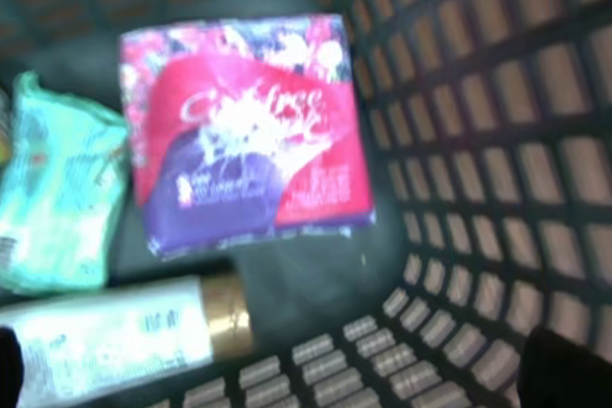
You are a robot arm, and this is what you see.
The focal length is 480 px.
Q: To bring the packet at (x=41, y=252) to the gold cap at (x=222, y=288), is the motion to the right or to the left in the image?
A: right
Q: Quick check: is the gold cap at (x=222, y=288) too wide for fingers that open to 3.6 cm? Return a boolean.
A: false
